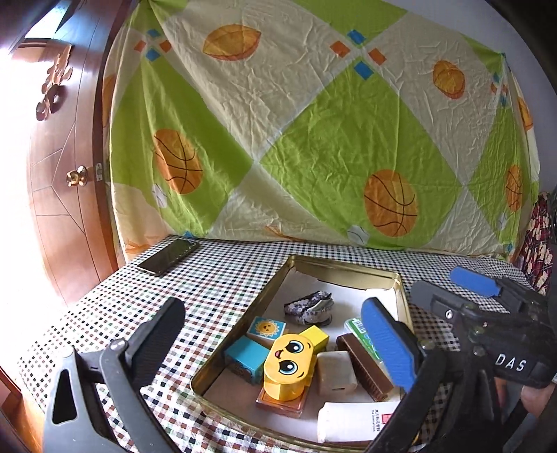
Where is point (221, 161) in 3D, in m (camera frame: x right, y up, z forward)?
(-0.114, 0.174, 0.451)

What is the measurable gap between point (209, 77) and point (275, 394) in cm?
55.8

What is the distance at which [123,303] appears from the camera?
279 mm

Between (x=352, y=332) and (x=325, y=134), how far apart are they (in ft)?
1.221

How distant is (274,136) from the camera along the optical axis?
0.412 m

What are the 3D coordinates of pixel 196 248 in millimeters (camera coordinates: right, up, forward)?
(-183, -26, 487)

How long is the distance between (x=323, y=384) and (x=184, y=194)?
0.469 meters

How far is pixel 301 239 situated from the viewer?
526 mm

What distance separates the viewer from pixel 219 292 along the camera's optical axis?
0.339 meters

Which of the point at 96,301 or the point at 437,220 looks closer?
the point at 96,301

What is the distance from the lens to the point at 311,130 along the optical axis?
39.8cm

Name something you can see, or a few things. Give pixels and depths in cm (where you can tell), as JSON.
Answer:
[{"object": "wooden door", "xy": [59, 181]}, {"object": "dark phone", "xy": [169, 256], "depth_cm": 43.0}, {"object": "basketball-print sheet", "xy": [313, 132], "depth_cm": 40.0}, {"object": "blue block", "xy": [244, 359], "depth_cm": 17.7}, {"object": "beige bar", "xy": [336, 373], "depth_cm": 17.3}, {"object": "gold metal tin", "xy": [348, 275], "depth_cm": 34.5}]

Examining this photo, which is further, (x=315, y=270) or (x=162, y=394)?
(x=315, y=270)

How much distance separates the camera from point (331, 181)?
0.435 meters

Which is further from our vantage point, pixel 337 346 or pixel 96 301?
pixel 96 301

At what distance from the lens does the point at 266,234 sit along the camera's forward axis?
52.1 cm

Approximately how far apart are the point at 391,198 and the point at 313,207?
18.6 cm

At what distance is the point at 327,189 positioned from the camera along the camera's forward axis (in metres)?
0.446
